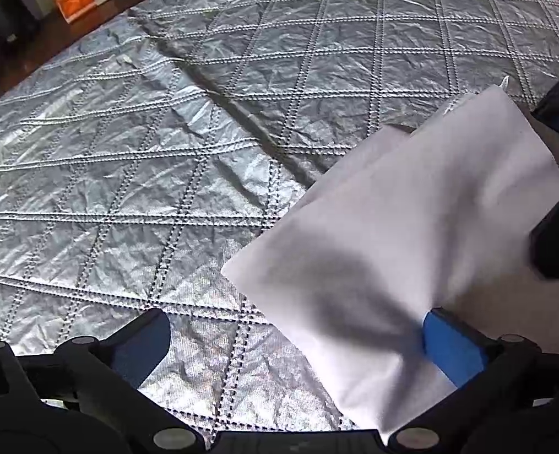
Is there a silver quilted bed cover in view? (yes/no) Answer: yes
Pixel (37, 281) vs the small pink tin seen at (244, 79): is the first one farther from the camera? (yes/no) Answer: not in view
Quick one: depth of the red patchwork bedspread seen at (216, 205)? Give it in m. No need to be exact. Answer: not visible
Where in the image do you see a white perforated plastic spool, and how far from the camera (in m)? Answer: not in the image
